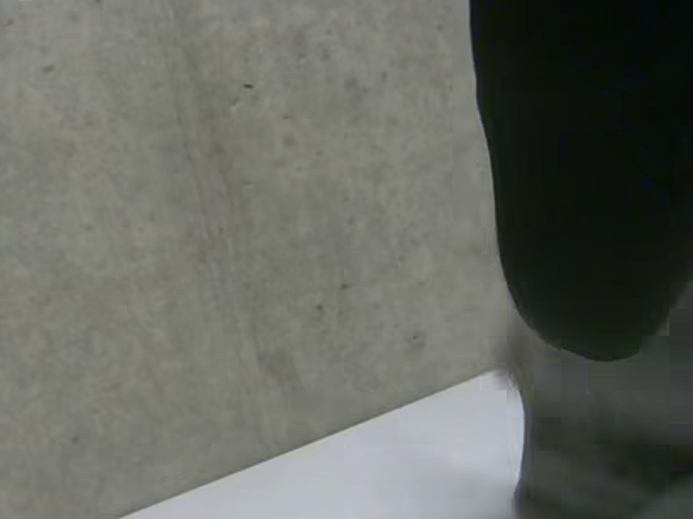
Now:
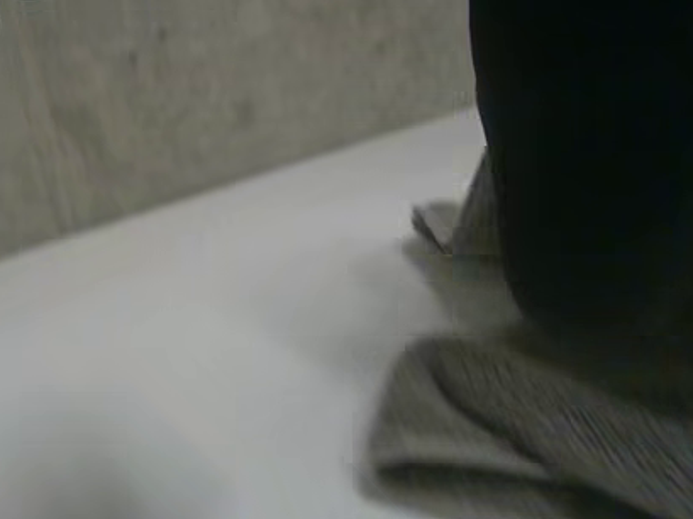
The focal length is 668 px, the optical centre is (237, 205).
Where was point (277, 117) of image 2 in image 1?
[443, 343]
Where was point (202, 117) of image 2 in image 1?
[378, 350]
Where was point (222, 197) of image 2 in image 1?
[398, 422]
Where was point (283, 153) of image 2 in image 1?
[451, 373]
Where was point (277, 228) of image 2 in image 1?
[450, 472]
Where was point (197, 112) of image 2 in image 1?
[374, 346]
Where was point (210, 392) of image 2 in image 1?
out of view
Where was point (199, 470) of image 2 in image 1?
out of view
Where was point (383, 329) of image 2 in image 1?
out of view
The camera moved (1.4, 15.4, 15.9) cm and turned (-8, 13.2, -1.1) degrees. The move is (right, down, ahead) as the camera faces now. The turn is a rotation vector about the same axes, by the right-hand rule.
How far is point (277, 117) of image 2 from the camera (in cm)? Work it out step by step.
Same point in image 1: (443, 343)
Lens distortion: small
Without the rotation = (443, 343) rotated by (8, -13.2, 1.1) degrees = (279, 246)
Parallax in y = 246 - 117 = 129 px
Pixels from centre = 246 - 205 = 41 px
Depth = (focal length × move down - pixels from centre × move ahead) / parallax = (668 × 15.4 - 41 × 15.9) / 129 = (10287.2 - 651.9) / 129 = 9635.3 / 129 = 74.7 cm
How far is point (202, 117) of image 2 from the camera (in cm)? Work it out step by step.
Same point in image 1: (378, 350)
Lens distortion: small
Without the rotation = (378, 350) rotated by (8, -13.2, 1.1) degrees = (219, 253)
Parallax in y = 253 - 117 = 136 px
Pixels from centre = 253 - 205 = 48 px
Depth = (focal length × move down - pixels from centre × move ahead) / parallax = (668 × 15.4 - 48 × 15.9) / 136 = (10287.2 - 763.2) / 136 = 9524 / 136 = 70.0 cm
